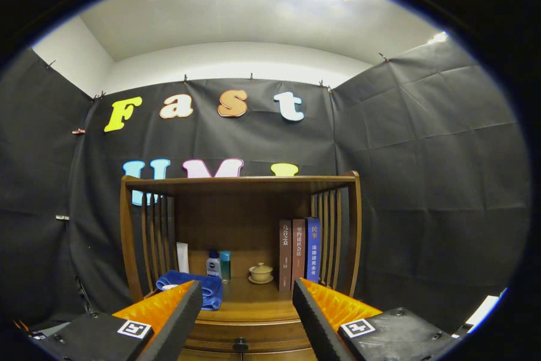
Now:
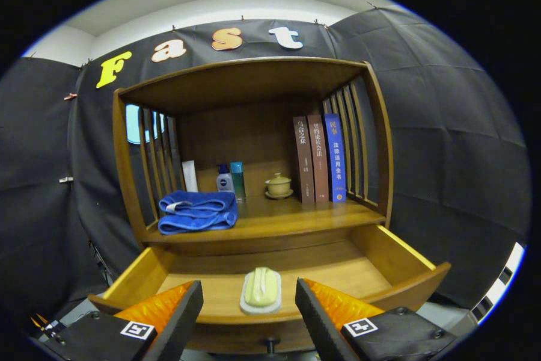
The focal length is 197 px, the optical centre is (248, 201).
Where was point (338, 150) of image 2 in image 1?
[315, 251]
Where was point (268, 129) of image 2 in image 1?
[258, 218]
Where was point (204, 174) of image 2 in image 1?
[195, 254]
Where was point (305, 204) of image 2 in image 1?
[281, 293]
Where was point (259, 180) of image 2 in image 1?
[244, 265]
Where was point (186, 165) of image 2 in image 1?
[180, 246]
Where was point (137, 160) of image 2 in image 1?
[133, 218]
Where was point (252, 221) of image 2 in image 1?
[234, 305]
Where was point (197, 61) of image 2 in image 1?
[201, 126]
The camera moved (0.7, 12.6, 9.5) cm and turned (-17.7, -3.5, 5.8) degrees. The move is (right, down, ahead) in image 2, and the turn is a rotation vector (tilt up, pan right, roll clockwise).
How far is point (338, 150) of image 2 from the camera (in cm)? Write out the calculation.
Same point in image 1: (315, 251)
Lens distortion: too large to triangulate
Depth ≈ 46.4 cm
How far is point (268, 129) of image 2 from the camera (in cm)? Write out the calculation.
Same point in image 1: (258, 218)
Lens distortion: too large to triangulate
Depth ≈ 63.8 cm
